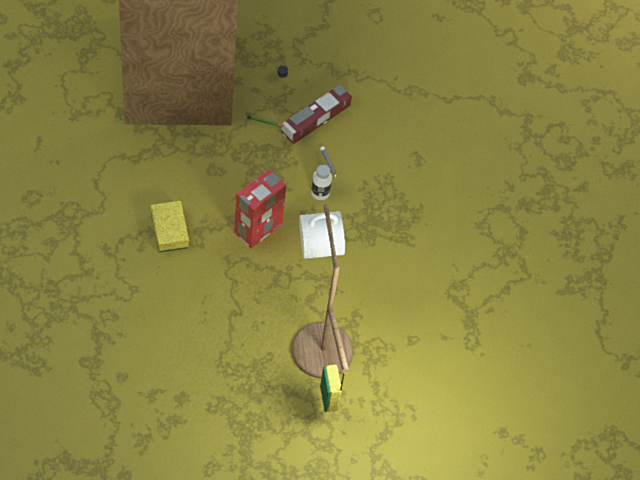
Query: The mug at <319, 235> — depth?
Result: 3.35 metres.
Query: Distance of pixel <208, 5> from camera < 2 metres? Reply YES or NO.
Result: NO.
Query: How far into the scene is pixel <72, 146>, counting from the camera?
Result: 3.77 metres.
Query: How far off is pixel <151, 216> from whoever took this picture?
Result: 3.69 metres.
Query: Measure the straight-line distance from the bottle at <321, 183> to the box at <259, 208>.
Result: 0.21 metres.
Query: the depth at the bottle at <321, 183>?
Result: 3.69 metres.
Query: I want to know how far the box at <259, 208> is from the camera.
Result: 3.54 metres.
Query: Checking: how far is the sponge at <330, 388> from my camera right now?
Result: 3.31 metres.
